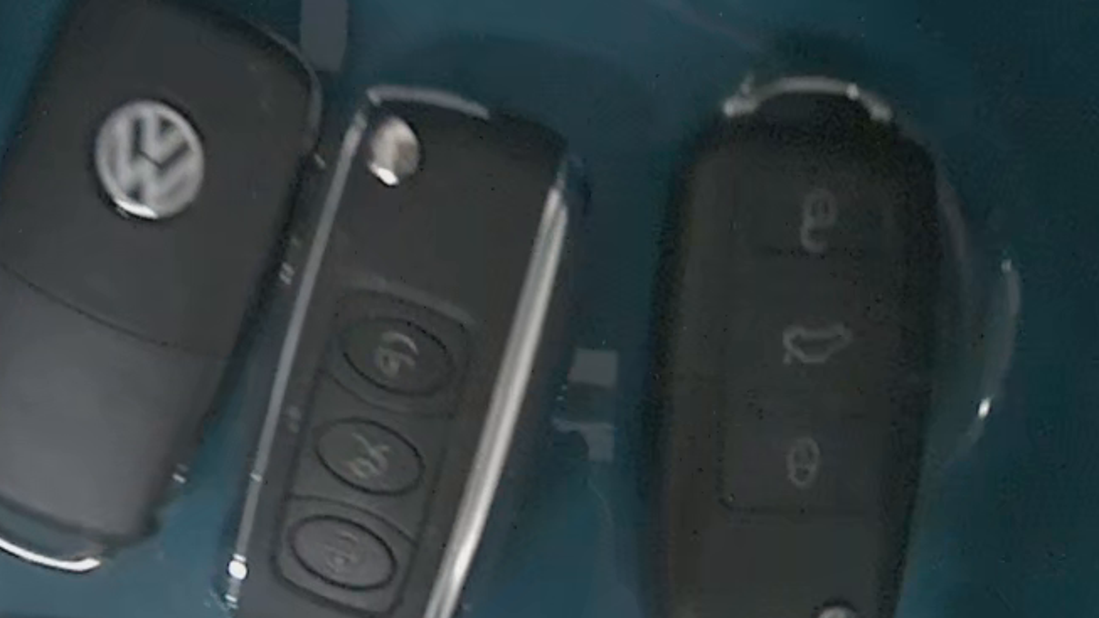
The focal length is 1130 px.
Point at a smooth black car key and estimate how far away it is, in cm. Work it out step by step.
Position in the image: (167, 125)
Edge pixels: (7, 549), (213, 14)
Apparent size = sqrt((213 - 7)^2 + (549 - 14)^2) = 573 px
Real size ≈ 7.0 cm
Depth = focal length * real size / apparent size = 1130 * 7.0 / 573 = 13.8 cm
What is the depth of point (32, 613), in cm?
16.1
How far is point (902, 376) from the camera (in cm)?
14.0
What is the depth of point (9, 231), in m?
0.135
